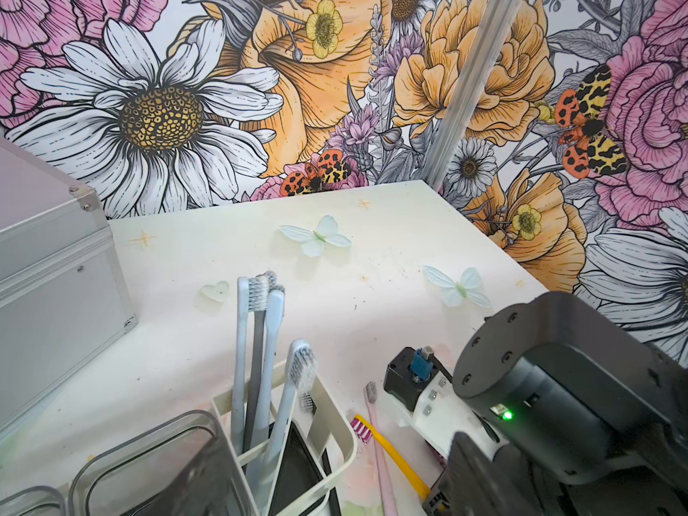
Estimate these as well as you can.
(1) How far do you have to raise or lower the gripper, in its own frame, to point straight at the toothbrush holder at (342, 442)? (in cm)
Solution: 11.3 cm down.
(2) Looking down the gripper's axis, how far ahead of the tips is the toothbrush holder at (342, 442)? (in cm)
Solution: 8.8 cm.
